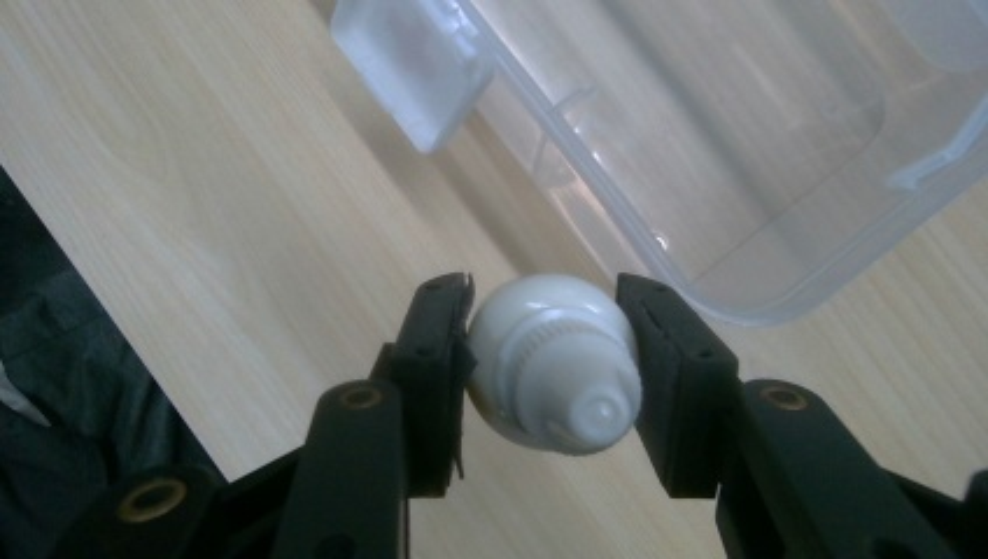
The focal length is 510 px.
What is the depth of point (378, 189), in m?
0.261
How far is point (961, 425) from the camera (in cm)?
26.5
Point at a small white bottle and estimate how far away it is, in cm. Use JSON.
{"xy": [553, 380], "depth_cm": 7.3}
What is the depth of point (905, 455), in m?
0.264
